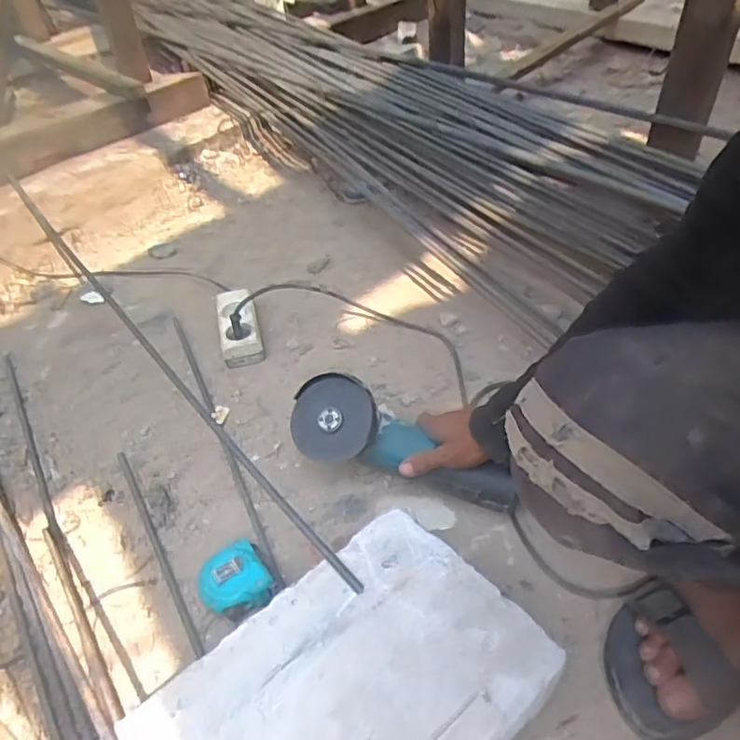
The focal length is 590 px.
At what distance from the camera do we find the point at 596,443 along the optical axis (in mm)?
271

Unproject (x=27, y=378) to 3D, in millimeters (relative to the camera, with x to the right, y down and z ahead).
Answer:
(-531, 14, 915)

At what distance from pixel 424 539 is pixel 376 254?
2.060 feet

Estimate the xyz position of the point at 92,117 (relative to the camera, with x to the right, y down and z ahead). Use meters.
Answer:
(-0.606, -0.551, 1.290)

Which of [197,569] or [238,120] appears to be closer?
[197,569]

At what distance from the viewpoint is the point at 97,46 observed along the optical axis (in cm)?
188.1

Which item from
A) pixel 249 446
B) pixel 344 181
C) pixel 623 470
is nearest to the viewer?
pixel 623 470

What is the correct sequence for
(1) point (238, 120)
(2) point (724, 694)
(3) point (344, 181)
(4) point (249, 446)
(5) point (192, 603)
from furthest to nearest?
(1) point (238, 120) → (3) point (344, 181) → (4) point (249, 446) → (5) point (192, 603) → (2) point (724, 694)

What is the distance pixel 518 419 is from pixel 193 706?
342 mm

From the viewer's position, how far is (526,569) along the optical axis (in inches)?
24.28

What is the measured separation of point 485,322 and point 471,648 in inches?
20.19

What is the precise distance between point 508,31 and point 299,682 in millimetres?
1782

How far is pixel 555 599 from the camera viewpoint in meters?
0.59

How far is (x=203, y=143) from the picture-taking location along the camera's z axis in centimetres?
132.9

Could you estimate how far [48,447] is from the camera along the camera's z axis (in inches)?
31.58

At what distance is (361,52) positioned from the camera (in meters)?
1.33

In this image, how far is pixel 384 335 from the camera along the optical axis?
35.15 inches

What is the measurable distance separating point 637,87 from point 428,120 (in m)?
0.66

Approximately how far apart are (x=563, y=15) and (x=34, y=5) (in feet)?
5.24

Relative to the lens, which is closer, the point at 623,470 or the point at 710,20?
the point at 623,470

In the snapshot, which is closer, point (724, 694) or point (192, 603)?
point (724, 694)

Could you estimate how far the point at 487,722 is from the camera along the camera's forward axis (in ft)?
1.42

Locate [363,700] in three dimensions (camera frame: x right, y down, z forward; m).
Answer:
(-0.005, 0.250, 0.446)
